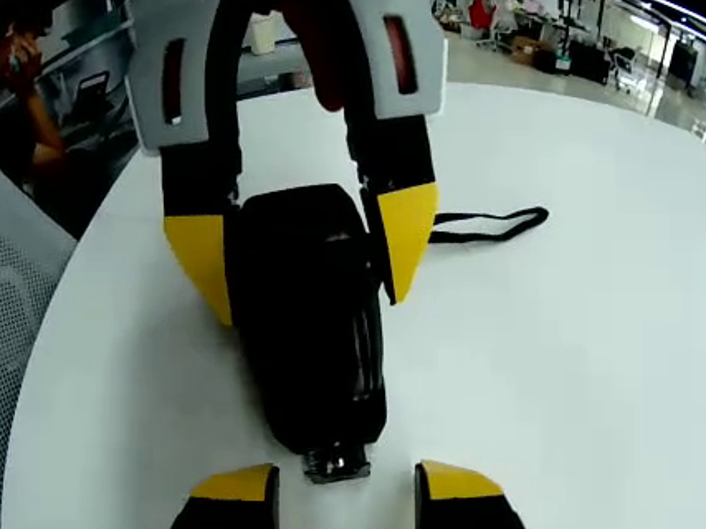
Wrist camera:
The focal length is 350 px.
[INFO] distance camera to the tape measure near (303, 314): 108 millimetres
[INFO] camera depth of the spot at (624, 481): 107 millimetres
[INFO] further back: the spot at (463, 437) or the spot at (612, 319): The spot at (612, 319)
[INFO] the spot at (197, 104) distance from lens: 91 millimetres
